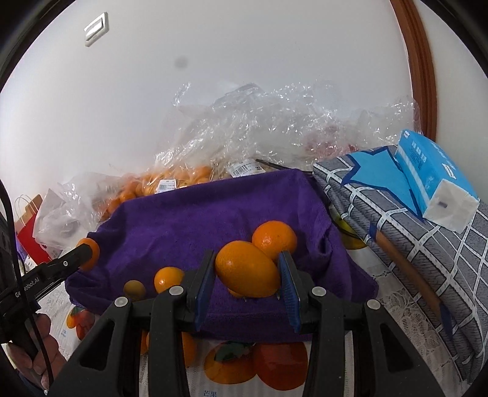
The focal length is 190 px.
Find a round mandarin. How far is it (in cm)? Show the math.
Position in the image: (274, 236)
Edges: (259, 225), (292, 252)
Apparent size = sqrt((292 - 259)**2 + (252 - 225)**2) = 43 px
True size ~ 3.9 cm
Distance from the camera = focal length * true size / apparent size = 190 * 3.9 / 43 = 17.2 cm
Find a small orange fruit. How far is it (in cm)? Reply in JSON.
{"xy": [168, 278], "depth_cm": 15.7}
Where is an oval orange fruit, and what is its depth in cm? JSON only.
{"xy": [248, 269], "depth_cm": 9.8}
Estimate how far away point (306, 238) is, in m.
0.184
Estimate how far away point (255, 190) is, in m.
0.276
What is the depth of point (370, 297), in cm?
12.2
